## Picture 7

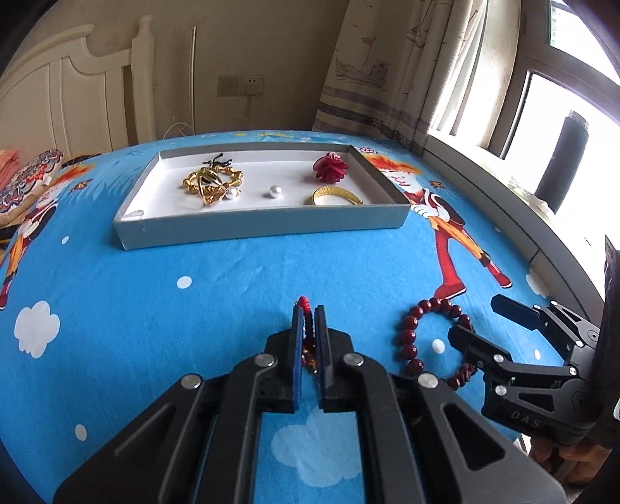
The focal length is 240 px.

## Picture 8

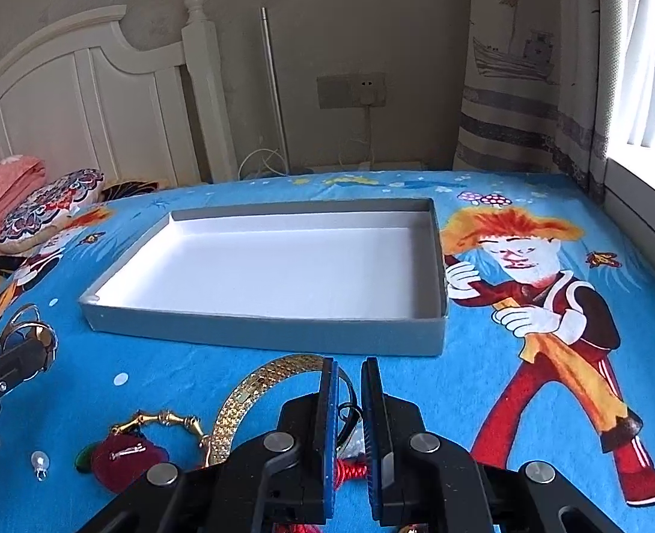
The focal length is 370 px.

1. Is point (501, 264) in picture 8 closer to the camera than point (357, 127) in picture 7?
Yes
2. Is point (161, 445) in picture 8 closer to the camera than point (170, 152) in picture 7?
Yes
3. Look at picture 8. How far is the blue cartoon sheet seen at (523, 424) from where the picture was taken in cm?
16.9
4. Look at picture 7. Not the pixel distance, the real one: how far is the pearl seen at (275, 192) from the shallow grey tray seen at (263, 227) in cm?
6.5
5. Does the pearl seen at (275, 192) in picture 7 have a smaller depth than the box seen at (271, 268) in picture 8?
Yes
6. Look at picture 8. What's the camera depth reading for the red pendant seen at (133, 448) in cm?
15.6
